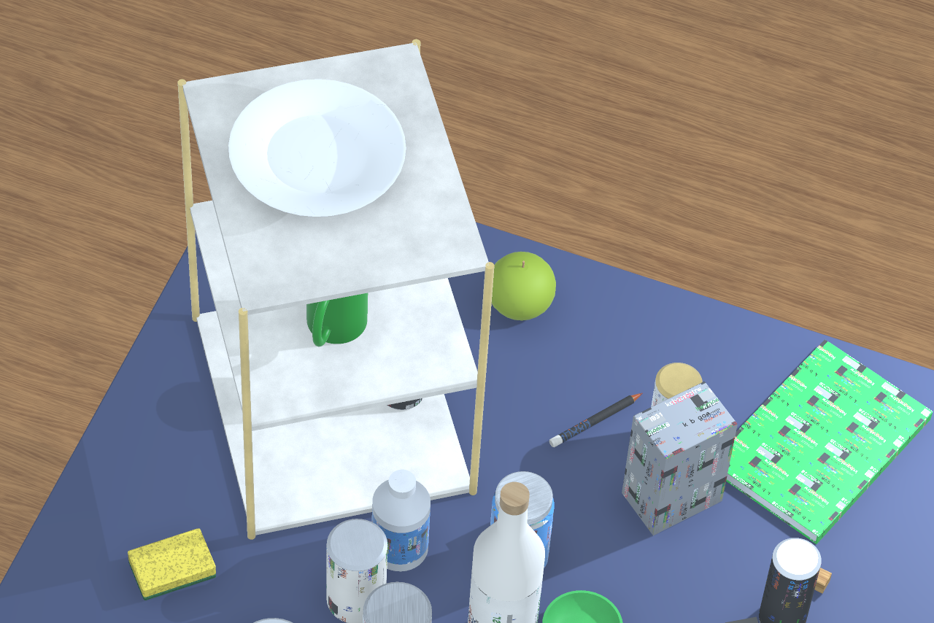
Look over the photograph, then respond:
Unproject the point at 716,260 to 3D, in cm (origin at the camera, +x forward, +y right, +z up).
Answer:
(453.3, 38.2, 7.7)

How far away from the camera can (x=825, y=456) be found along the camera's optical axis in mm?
3423

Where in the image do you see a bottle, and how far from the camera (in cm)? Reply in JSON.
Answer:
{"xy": [507, 565], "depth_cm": 309.8}

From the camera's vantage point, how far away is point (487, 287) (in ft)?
10.074

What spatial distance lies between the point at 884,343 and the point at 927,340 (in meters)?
0.067

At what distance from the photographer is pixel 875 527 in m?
3.389

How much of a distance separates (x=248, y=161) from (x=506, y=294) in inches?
19.50

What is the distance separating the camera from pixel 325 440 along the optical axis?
3421mm

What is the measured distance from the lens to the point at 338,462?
340.3 centimetres

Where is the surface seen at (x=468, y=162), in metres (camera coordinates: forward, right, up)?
(4.628, 0.002, 0.233)

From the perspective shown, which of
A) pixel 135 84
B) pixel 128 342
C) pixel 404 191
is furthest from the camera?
pixel 135 84

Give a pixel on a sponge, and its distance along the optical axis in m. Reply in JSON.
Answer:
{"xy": [171, 564], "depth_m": 3.296}

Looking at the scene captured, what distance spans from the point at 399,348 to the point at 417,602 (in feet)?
0.915

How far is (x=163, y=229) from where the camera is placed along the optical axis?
4.528 metres

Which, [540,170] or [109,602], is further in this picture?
[540,170]

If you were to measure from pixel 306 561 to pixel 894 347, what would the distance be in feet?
4.607

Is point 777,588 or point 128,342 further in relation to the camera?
point 128,342

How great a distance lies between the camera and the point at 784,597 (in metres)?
3.225

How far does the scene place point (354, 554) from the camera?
125.95 inches
